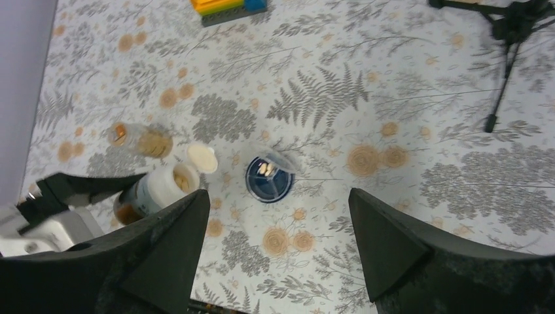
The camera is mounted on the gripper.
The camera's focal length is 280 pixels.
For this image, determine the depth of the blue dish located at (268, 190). 421 millimetres
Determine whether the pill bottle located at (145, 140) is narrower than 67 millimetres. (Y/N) Y
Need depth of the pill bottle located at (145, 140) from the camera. 450 millimetres
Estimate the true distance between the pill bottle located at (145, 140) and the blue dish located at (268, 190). 213 millimetres
